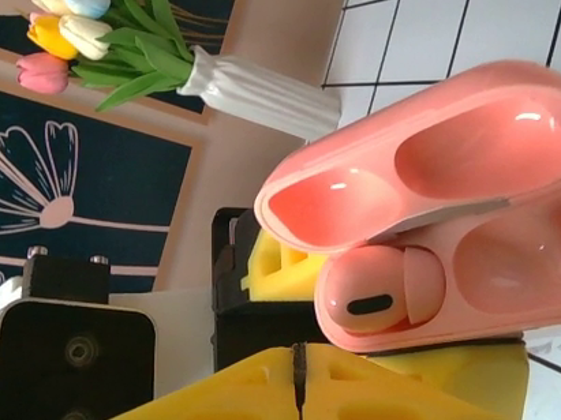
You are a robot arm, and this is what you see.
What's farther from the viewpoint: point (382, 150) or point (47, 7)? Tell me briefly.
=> Point (47, 7), by depth.
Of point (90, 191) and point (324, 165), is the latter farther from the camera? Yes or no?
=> No.
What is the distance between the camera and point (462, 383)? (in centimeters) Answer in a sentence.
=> I'd estimate 10.3cm.
